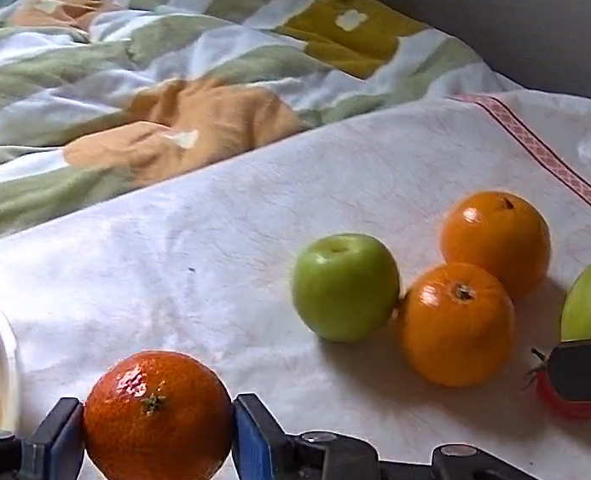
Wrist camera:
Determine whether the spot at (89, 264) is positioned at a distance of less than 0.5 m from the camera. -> yes
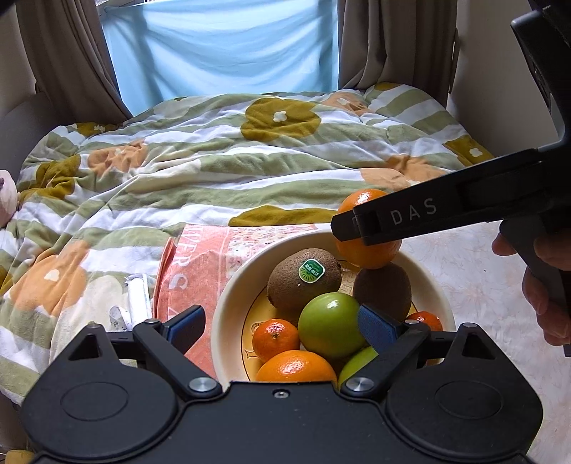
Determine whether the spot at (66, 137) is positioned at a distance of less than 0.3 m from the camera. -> no
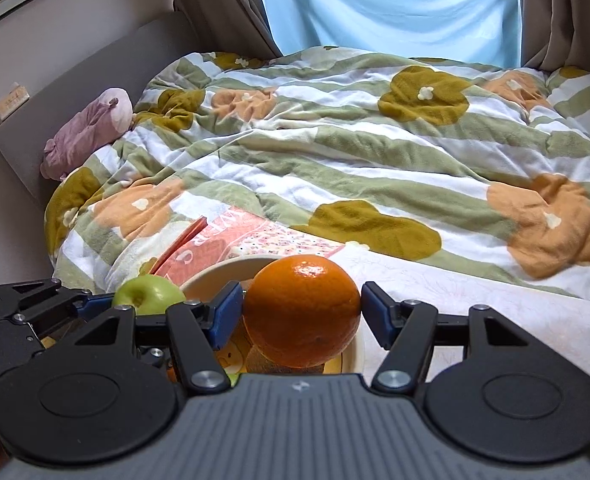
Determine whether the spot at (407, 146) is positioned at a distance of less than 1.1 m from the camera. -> yes
